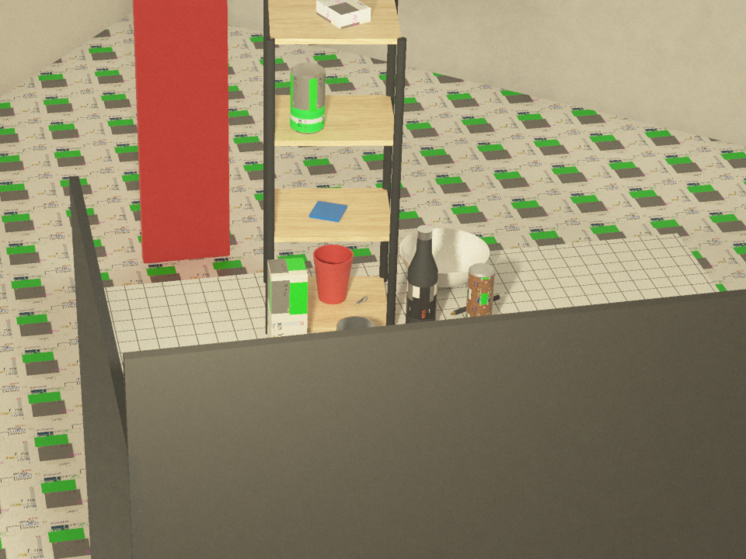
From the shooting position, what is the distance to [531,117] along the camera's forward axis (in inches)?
270.55

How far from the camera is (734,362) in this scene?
3297 mm

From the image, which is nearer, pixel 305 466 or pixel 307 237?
pixel 305 466

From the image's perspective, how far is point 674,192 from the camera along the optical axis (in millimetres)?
6428

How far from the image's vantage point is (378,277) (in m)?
4.081

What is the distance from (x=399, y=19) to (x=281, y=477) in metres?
4.132

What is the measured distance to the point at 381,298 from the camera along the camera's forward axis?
4.010 meters

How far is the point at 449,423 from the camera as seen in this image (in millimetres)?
3224

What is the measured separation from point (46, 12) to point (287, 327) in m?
3.550

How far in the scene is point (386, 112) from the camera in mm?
3803

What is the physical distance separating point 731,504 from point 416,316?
0.766m

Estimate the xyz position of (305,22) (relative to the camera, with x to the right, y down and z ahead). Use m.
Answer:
(-0.125, -0.480, 3.644)

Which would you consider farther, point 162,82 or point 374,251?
point 374,251

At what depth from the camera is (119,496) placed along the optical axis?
3.385 meters

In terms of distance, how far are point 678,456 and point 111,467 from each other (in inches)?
39.54

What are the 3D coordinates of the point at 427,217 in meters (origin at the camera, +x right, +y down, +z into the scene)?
(0.172, -0.197, 6.237)

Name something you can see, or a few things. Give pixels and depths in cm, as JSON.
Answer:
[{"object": "bowl", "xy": [449, 254], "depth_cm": 415.9}, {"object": "can", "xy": [307, 98], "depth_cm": 366.9}]

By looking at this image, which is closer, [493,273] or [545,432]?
[545,432]
